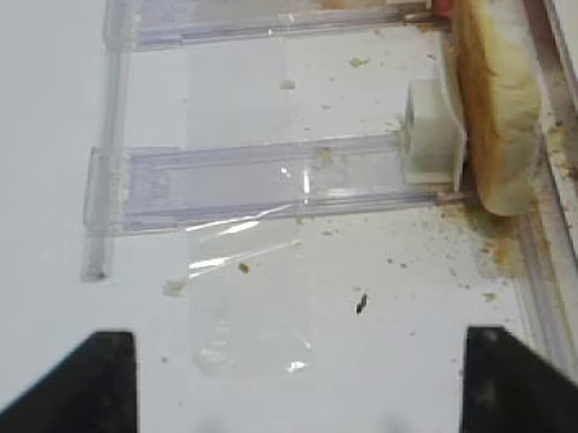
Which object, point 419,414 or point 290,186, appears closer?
point 419,414

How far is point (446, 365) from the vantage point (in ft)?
1.046

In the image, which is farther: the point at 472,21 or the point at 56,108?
the point at 56,108

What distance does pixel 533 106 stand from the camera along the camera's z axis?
29.1 cm

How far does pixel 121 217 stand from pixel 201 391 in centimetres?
9.4

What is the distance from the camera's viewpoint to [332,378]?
32.0 cm

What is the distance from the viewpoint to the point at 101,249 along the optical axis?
0.360m

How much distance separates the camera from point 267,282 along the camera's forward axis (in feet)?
1.134

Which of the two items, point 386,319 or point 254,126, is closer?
point 386,319

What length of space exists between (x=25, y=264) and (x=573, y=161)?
0.820 ft

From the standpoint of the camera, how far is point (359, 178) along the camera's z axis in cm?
37.1

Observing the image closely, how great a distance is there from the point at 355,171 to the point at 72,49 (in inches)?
6.71

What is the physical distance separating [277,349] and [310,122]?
119mm

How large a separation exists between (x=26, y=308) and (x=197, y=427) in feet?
0.309

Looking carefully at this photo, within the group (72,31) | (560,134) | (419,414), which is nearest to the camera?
(419,414)

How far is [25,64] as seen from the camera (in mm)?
422

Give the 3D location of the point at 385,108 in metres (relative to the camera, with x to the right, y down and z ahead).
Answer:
(0.048, -0.054, 0.393)

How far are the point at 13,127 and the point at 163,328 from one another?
139 millimetres

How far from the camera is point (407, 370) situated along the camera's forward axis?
31.9cm

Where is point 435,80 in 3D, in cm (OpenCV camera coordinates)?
(6.3, -5.8, 33.9)

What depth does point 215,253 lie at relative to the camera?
0.356 m

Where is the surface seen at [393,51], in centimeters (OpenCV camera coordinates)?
(5.4, -8.6, 41.3)

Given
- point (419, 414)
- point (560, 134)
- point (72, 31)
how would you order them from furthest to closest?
1. point (72, 31)
2. point (560, 134)
3. point (419, 414)
